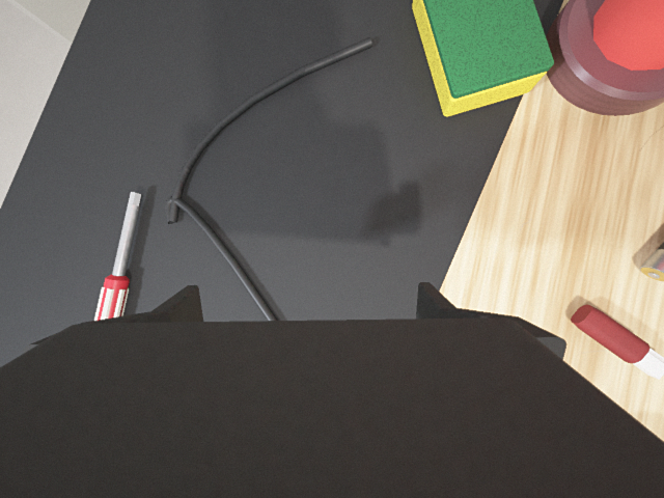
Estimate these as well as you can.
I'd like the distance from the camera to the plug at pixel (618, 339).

0.165 metres

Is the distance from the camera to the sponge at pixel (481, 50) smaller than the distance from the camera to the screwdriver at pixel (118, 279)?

yes

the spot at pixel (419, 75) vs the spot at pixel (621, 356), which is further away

the spot at pixel (419, 75)

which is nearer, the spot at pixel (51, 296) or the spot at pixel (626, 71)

the spot at pixel (626, 71)

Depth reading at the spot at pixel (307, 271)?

0.208 metres

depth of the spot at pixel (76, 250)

0.238 metres

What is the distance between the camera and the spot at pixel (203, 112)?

0.229 metres

